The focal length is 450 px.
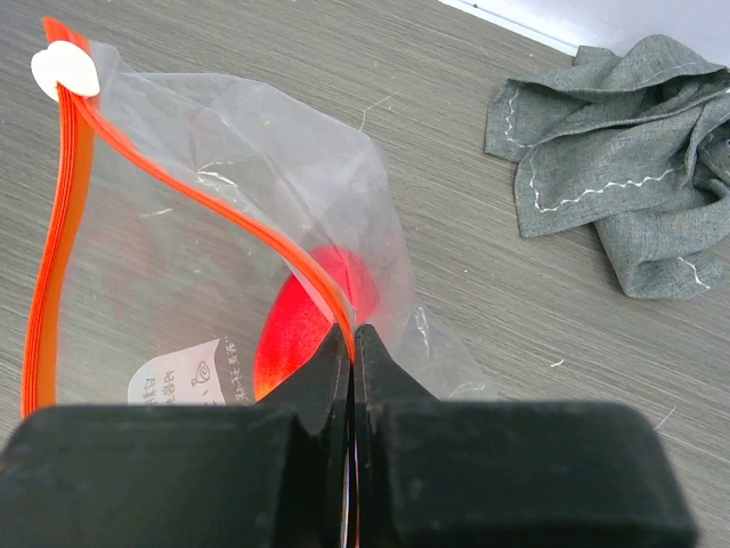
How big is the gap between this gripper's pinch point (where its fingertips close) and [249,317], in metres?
0.21

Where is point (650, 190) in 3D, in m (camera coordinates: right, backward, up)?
(0.248, -0.377, 0.076)

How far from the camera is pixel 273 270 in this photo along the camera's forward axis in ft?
1.17

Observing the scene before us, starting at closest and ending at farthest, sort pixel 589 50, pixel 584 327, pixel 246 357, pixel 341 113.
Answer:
1. pixel 246 357
2. pixel 584 327
3. pixel 341 113
4. pixel 589 50

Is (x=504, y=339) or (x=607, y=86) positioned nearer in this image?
(x=504, y=339)

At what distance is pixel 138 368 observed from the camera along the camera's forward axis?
0.32 metres

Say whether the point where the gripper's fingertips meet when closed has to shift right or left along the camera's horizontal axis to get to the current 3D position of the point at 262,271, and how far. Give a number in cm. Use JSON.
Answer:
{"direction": "left", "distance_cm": 7.4}

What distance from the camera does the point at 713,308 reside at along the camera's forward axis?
0.38 m

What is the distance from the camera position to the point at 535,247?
0.38 meters

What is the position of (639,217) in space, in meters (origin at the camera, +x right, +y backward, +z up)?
(0.226, -0.357, 0.050)

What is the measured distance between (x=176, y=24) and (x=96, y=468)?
48.9cm

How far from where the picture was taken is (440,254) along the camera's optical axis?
1.221 feet

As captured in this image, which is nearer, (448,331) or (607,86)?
(448,331)

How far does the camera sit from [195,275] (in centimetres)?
34.8

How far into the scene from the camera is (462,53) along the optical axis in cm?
43.8

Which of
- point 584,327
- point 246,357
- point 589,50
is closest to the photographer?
point 246,357

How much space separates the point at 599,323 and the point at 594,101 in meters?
0.20

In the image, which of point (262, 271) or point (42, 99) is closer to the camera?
point (262, 271)

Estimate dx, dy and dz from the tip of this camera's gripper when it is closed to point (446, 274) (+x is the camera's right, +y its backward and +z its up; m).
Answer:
(0.074, -0.218, 0.022)

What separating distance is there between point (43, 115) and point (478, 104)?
385 mm

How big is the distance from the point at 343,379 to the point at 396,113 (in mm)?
361

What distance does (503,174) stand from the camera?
401 mm

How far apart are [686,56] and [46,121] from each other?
1.768 feet

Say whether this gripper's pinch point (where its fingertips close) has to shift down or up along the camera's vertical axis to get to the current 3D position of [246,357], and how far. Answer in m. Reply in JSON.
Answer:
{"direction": "down", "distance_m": 0.041}

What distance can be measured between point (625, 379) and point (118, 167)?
448 millimetres

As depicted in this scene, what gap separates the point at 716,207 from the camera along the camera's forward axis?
0.36 m

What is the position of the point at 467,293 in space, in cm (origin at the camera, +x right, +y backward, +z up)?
(8.8, -36.4, -1.2)
